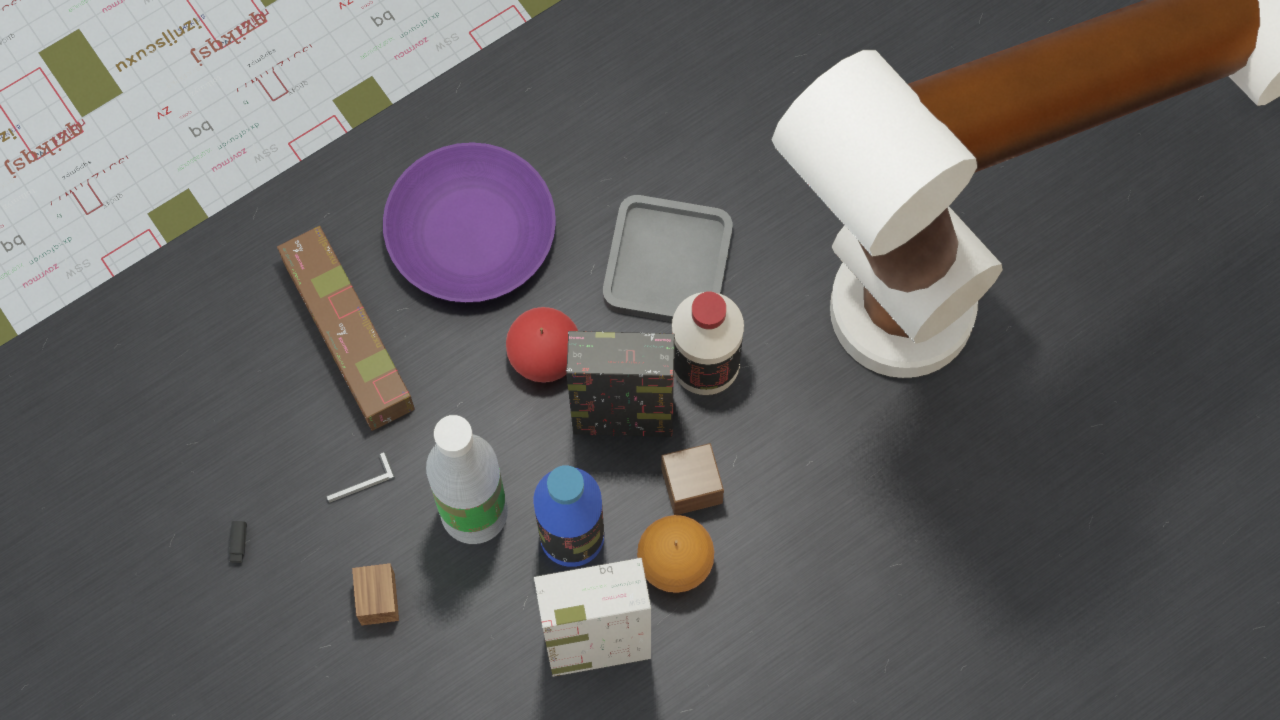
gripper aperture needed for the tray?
About 11cm across.
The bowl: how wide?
Close to 16cm.
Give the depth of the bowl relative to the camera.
It's 213cm away.
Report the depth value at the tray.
212cm, roughly.
